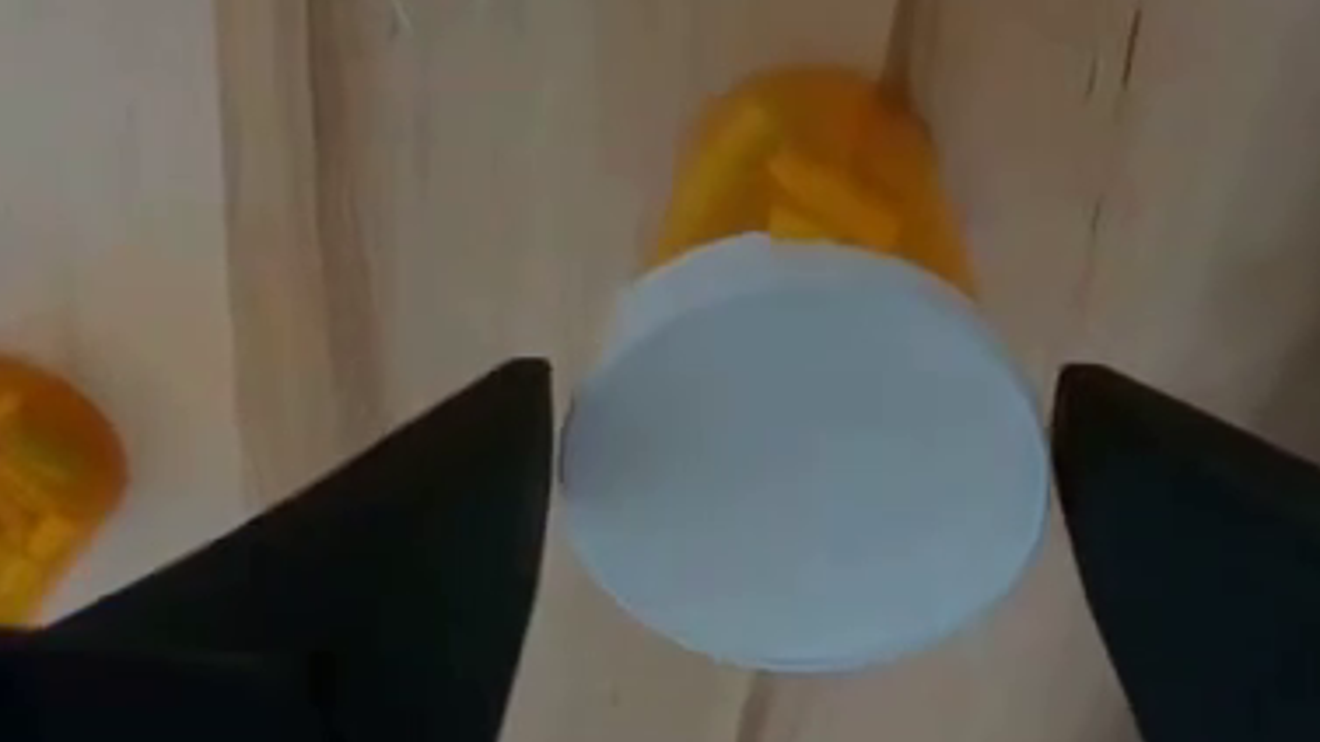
width of the orange medicine bottle at (803, 183) in scene: 38 millimetres
the orange medicine bottle at (803, 183) observed depth: 137 millimetres
